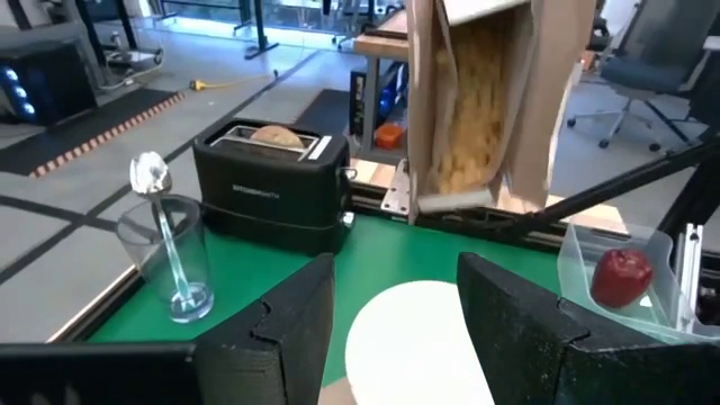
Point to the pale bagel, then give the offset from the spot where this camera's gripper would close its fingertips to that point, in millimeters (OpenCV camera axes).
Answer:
[276,137], offset (-141, -122, 437)

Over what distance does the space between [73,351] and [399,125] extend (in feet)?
8.491

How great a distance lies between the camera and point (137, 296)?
49.6 centimetres

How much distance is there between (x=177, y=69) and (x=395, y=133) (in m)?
2.844

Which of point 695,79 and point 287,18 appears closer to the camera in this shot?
point 695,79

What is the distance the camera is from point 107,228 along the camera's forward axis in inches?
72.58

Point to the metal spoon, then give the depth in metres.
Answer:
(158, 214), 0.427 metres

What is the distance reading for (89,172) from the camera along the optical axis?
225.1 cm

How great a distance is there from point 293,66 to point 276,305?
14.562 ft

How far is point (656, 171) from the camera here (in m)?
0.493

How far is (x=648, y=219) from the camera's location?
7.090ft

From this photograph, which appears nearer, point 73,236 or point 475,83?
point 475,83

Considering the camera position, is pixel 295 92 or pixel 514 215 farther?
pixel 295 92

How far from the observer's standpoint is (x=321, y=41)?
4776 millimetres

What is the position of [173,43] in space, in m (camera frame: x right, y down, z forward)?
(-2.457, -2.109, 4.672)

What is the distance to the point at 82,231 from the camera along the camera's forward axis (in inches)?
71.59

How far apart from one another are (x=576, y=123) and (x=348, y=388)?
3.673 metres

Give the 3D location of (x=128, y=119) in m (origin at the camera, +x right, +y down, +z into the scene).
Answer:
(-1.877, -0.691, 2.886)

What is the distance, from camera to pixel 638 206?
2270 mm
